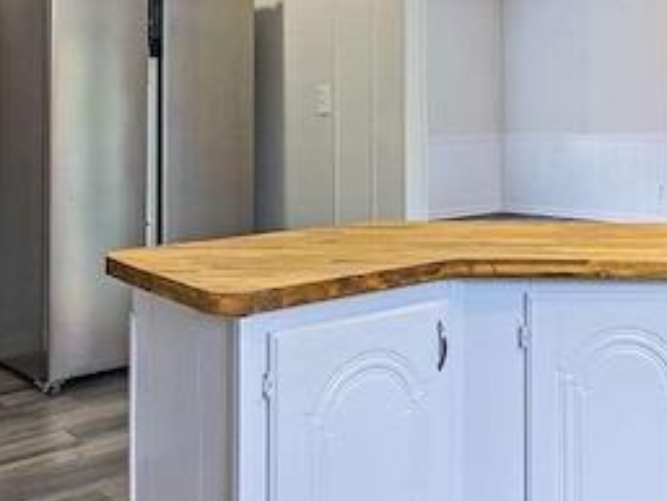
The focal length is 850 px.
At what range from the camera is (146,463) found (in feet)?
6.23

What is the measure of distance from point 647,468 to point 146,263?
1132 millimetres

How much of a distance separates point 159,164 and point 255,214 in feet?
1.92

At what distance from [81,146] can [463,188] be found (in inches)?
222

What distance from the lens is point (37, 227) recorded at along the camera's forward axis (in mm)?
3754

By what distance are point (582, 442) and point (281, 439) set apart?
2.19 feet

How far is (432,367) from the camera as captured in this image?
1.80 m

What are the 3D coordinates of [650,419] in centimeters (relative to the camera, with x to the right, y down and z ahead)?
(67, 36, 179)

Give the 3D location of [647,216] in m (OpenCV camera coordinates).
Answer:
(2.99, -0.31, 7.80)

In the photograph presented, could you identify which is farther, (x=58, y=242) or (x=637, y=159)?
(x=637, y=159)

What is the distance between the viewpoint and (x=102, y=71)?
369 cm

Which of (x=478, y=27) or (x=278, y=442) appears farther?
(x=478, y=27)

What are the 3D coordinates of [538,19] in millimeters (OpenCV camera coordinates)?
(2144, -2413, 8485)

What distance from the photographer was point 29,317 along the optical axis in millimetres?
3860

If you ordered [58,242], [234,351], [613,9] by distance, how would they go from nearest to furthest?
[234,351], [58,242], [613,9]

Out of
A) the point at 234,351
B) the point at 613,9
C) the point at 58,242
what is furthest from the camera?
the point at 613,9

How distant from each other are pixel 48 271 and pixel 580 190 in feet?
19.5

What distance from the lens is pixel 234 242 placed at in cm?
204

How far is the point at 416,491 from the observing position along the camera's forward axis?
5.96ft

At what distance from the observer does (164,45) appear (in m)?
3.82

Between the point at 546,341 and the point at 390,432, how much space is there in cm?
38

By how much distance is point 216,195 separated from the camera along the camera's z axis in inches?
158

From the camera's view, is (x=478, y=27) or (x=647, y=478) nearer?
(x=647, y=478)
